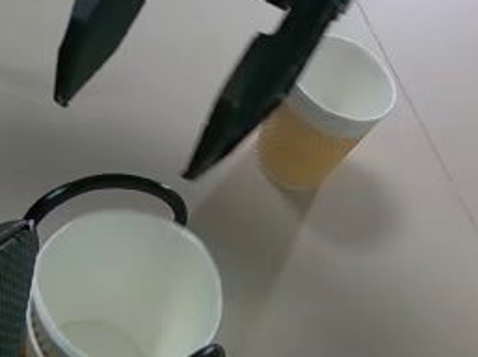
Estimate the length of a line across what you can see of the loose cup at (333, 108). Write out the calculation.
Real span ≈ 10.4 cm
Endpoints: (279, 187), (372, 52)
Apparent span = √((372 - 279)² + (187 - 52)²) = 164 px
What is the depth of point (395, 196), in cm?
52.2
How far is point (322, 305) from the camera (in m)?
0.445
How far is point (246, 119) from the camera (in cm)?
25.9
